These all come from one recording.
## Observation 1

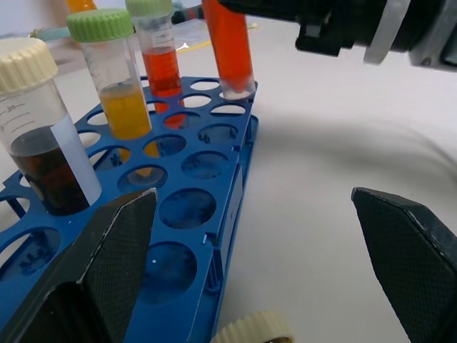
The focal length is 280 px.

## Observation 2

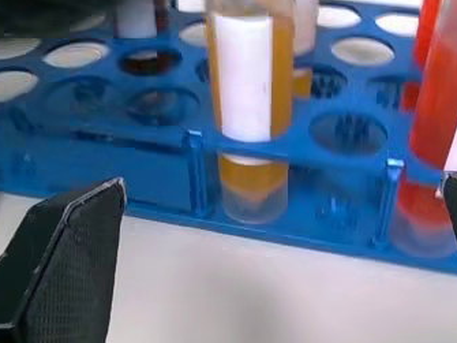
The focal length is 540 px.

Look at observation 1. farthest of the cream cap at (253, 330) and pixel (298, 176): pixel (298, 176)
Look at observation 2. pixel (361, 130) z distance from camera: 21 cm
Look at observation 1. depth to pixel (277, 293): 15 cm
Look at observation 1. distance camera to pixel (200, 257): 12 cm
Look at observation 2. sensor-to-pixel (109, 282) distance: 9 cm
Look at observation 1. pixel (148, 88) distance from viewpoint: 27 cm
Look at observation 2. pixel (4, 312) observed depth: 6 cm
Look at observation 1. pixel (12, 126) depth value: 12 cm
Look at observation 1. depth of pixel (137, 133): 21 cm
